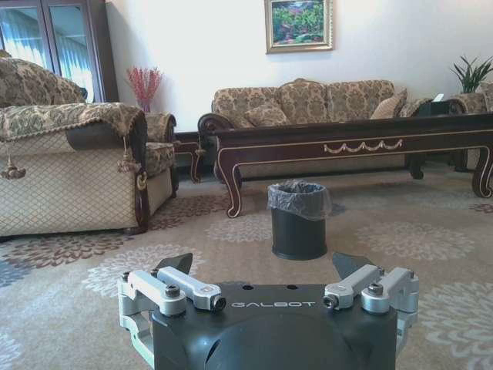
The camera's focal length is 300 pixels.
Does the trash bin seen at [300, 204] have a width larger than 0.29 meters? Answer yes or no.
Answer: no
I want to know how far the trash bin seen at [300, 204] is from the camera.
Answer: approx. 111 centimeters
